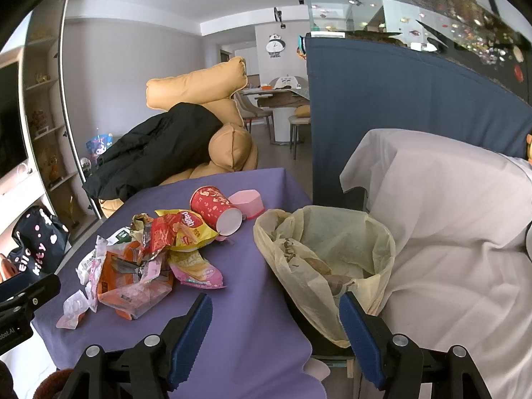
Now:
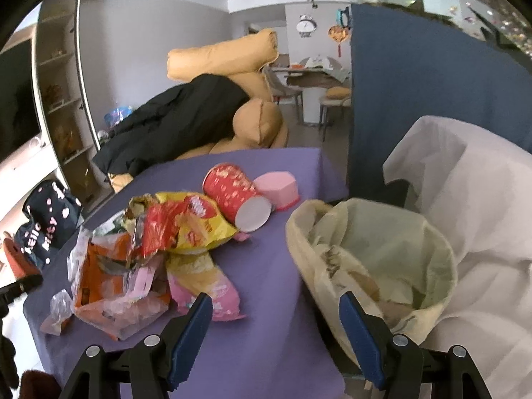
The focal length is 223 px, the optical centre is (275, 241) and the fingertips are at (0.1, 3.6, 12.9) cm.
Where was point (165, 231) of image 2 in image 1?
[168, 233]
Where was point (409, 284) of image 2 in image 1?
[359, 267]
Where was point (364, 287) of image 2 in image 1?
[316, 267]
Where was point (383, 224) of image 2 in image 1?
[332, 222]
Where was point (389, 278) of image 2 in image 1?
[343, 264]
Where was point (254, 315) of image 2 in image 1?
[233, 287]
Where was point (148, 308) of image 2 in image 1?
[157, 289]
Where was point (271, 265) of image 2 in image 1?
[244, 256]
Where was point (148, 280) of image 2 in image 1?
[157, 268]
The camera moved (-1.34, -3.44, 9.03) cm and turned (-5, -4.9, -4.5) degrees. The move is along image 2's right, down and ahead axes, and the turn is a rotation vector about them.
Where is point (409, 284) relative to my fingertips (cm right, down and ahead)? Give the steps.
In image 1: (359, 267)
Lens distortion: too large to triangulate
Estimated depth ≈ 27.6 cm
Right of the camera ≈ 19.4 cm
Down from the camera ≈ 6.3 cm
From the fingertips = (right, down, depth) - fingertips = (19.4, 6.3, 27.6) - (0.1, 3.6, 12.9) = (19.3, 2.7, 14.7) cm
If I closed now, would that point be between the fingertips? no
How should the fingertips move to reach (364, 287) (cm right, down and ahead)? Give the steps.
In image 1: (316, 267)
Lens distortion: too large to triangulate
Estimated depth ≈ 23.2 cm
Right of the camera ≈ 10.1 cm
Down from the camera ≈ 5.2 cm
From the fingertips = (right, down, depth) - fingertips = (10.1, 5.2, 23.2) - (0.1, 3.6, 12.9) = (10.0, 1.6, 10.3) cm
If I closed now, would that point be between the fingertips? no
